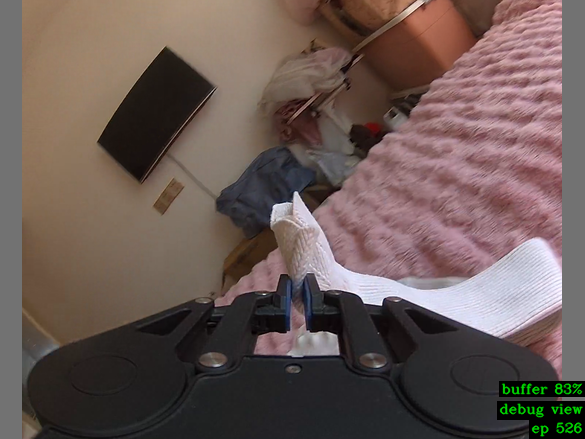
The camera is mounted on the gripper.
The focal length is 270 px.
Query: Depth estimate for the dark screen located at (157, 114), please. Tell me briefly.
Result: Estimated at 1.37 m.
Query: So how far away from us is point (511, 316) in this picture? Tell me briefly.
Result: Somewhere near 0.20 m.
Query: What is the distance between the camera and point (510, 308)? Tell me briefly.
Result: 0.21 m from the camera.
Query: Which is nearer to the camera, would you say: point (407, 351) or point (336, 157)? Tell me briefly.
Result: The nearer one is point (407, 351).
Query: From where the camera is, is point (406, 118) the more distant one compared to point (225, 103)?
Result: No
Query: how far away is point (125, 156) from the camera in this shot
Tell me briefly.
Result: 1.43 m, roughly.
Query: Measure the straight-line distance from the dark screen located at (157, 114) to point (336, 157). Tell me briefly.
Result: 1.08 m or so.
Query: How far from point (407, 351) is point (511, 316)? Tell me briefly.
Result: It's about 0.25 m.
